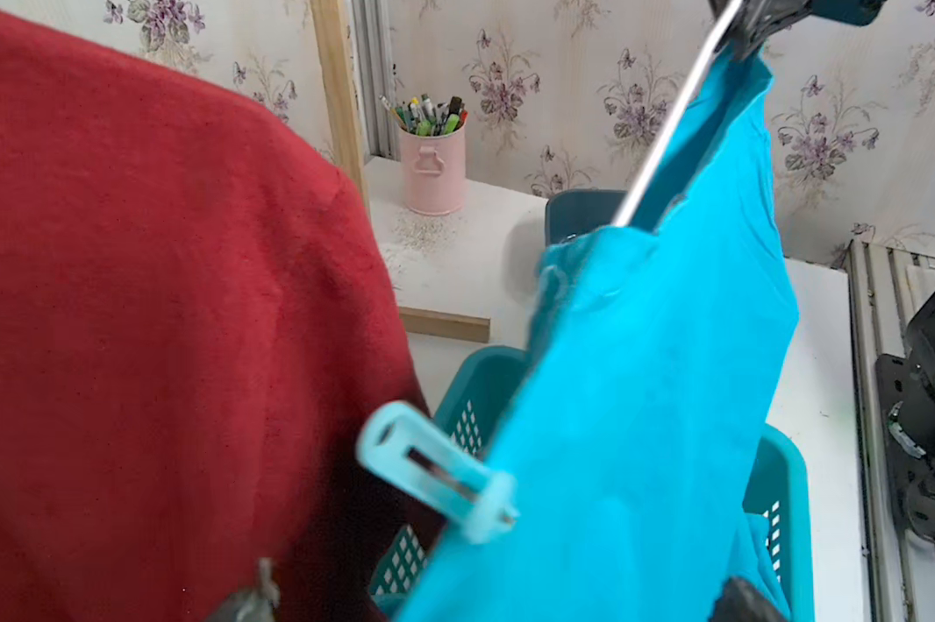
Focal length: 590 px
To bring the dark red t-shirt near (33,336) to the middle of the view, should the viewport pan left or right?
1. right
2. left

2. left

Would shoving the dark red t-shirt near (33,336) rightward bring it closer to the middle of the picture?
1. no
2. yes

2. yes

